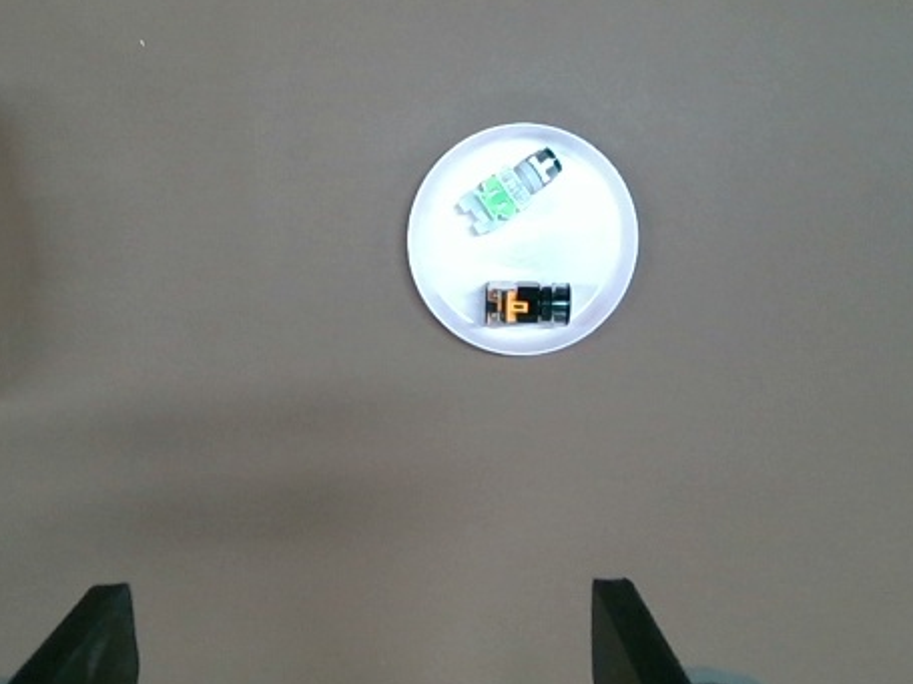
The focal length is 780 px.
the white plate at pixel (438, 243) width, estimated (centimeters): 18.7
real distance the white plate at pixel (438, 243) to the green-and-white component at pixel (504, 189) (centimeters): 7.0
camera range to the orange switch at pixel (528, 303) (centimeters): 60.7
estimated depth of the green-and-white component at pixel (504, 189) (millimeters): 604
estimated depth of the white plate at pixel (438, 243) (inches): 24.9
